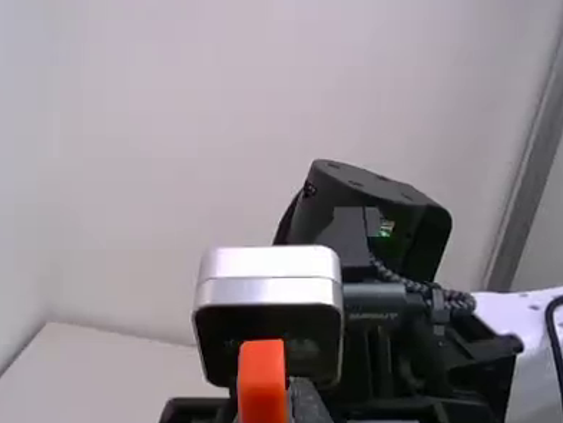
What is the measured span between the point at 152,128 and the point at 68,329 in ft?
1.378

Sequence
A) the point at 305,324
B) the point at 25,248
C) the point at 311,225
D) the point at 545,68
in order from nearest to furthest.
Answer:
the point at 305,324, the point at 311,225, the point at 545,68, the point at 25,248

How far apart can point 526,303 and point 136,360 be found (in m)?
0.798

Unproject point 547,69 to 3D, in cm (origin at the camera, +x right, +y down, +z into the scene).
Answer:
(41.2, -21.9, 86.2)

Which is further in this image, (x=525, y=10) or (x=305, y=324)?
(x=525, y=10)

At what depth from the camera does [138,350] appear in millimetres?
1018

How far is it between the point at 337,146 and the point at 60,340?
1.975ft

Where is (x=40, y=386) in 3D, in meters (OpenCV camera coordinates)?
(-0.381, 0.277, 0.880)

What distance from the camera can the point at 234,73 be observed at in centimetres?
89.4

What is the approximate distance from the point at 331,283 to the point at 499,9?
0.818 m

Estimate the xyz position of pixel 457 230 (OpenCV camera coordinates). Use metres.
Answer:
(0.301, 0.032, 0.957)

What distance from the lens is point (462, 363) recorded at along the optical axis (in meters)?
0.278

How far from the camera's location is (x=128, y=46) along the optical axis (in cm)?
89.0

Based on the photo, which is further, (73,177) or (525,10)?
(73,177)

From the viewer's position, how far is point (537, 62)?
0.861m

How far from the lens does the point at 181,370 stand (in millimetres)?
985

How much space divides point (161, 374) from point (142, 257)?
209 millimetres

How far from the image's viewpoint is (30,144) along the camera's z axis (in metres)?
0.886

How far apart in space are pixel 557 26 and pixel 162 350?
33.67 inches

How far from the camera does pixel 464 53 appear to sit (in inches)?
33.96

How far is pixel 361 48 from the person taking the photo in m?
0.869

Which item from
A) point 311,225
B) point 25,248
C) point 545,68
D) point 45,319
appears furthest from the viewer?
point 45,319
